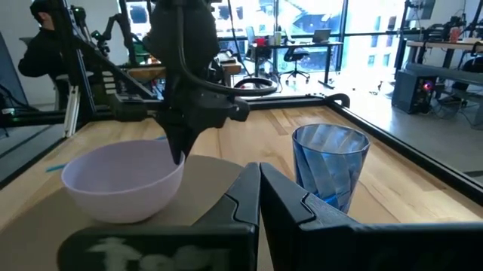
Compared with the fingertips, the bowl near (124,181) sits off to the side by 186 mm to the left.
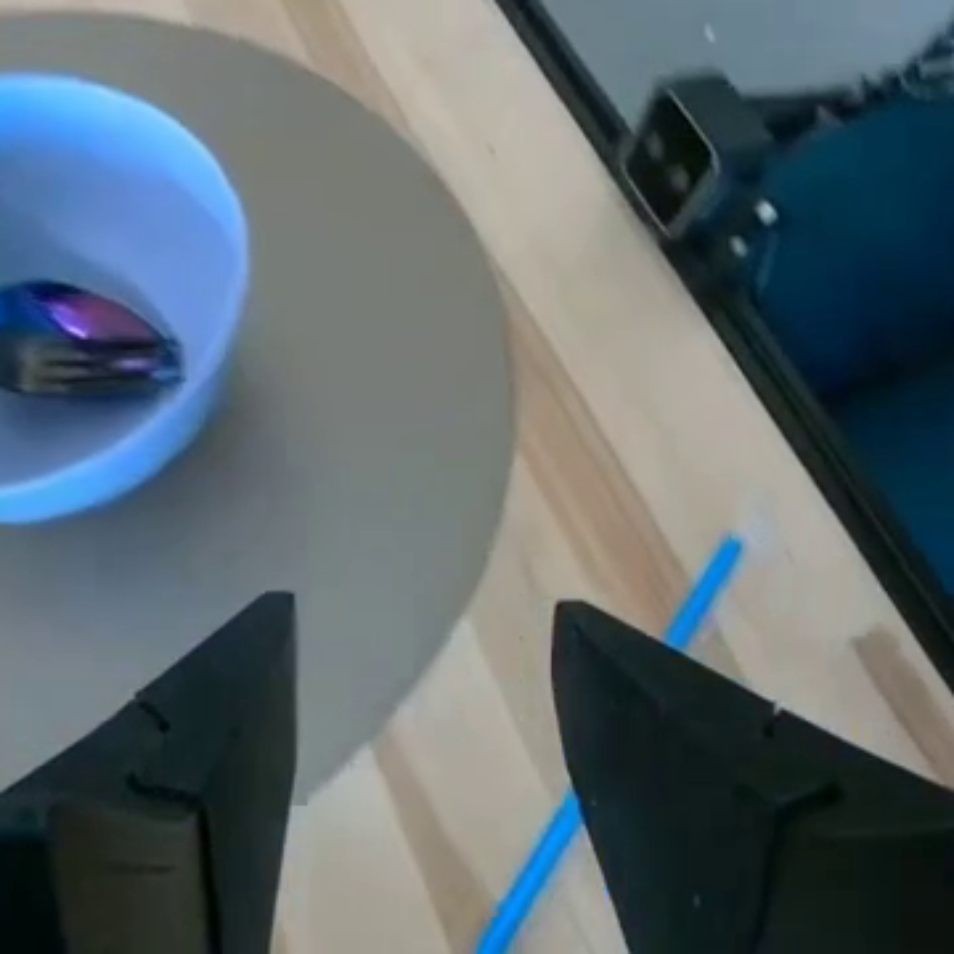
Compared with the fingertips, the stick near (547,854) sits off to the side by 51 mm to the right.
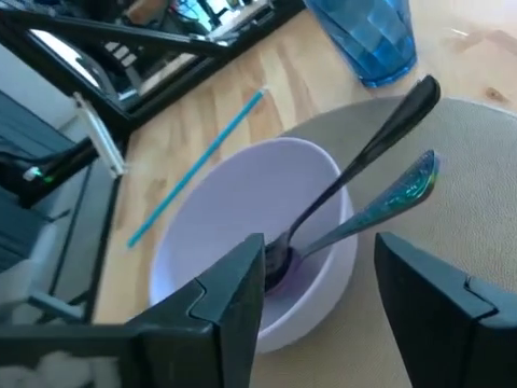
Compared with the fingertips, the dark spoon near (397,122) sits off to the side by 39 mm to the right.
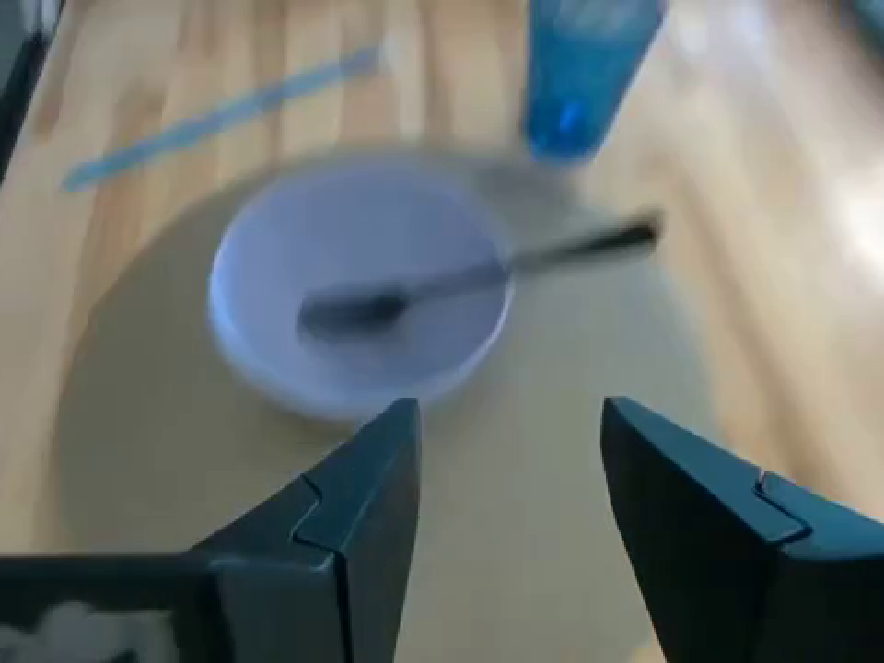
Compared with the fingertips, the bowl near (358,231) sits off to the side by 75 mm to the left.
